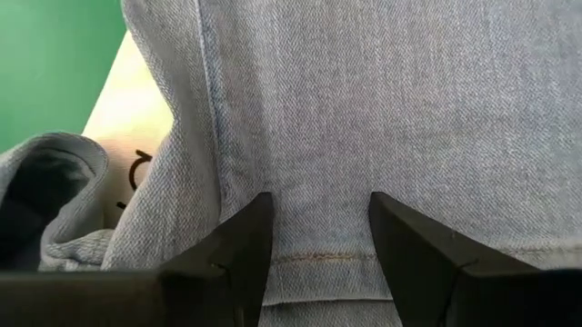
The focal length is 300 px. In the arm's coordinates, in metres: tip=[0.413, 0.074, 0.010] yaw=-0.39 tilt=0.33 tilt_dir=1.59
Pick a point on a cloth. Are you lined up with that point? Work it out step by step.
Cloth: at (342, 99)
Where the gripper would land: (319, 214)
Offset right in the image ≈ 0.008 m
Offset up in the image ≈ 0.043 m
Image right, in the arm's axes = (cos(yaw), sin(yaw)) = (cos(-0.39), sin(-0.39)) = (0.925, -0.380)
Image up, in the arm's axes = (-sin(yaw), cos(yaw)) = (0.380, 0.925)
Move = offset right · image right + offset up · image up = 0.008 · (0.925, -0.380) + 0.043 · (0.380, 0.925) = (0.024, 0.037) m
New position = tip + move = (0.413, 0.074) + (0.024, 0.037) = (0.437, 0.111) m
Distance to move = √(0.024² + 0.037²) = 0.044 m
Lined up (within 0.02 m)? 0.044 ≥ 0.02, so no
